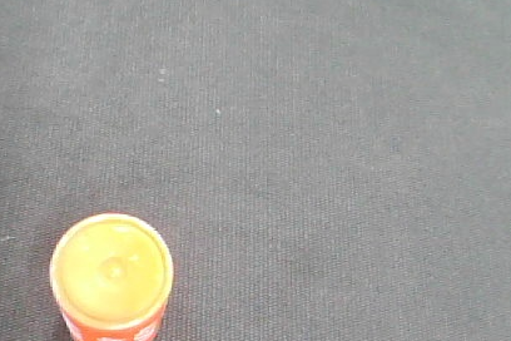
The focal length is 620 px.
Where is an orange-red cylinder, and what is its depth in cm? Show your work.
Position in the image: (112, 285)
Opposite edges: (60, 310), (171, 259)
Span in pixels = sqrt((171 - 60)^2 + (310 - 259)^2) = 122 px
Physical span: about 4.4 cm
Distance = focal length * physical span / span in pixels = 620 * 4.4 / 122 = 22.4 cm
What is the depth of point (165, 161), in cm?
32.8
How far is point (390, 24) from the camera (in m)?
0.363
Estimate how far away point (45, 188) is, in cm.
32.0
